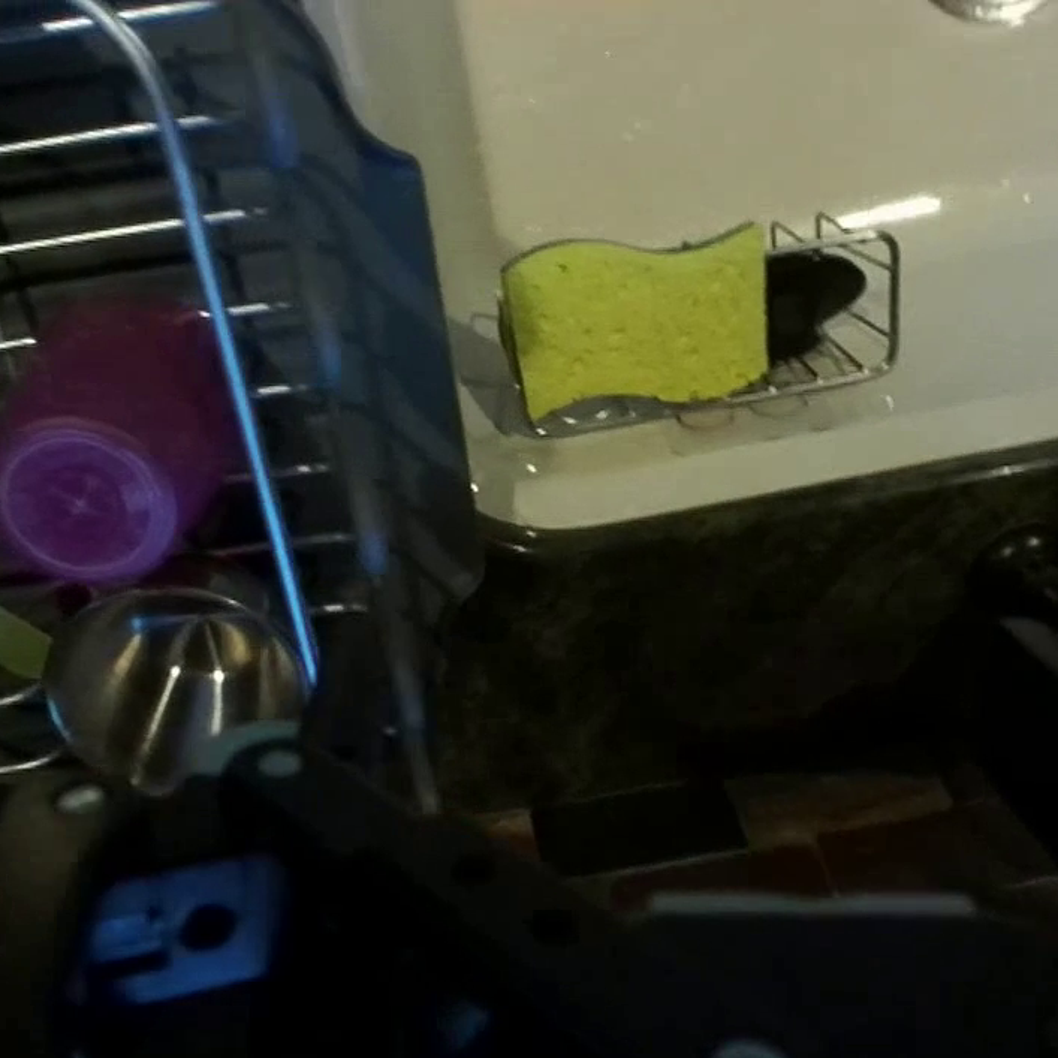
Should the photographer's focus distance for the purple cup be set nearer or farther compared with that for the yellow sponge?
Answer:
nearer
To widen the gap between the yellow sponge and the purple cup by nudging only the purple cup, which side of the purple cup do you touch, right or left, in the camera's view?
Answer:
right
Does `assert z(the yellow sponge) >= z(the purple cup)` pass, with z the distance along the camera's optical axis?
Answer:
yes
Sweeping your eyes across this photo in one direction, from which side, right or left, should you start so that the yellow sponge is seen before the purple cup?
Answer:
right
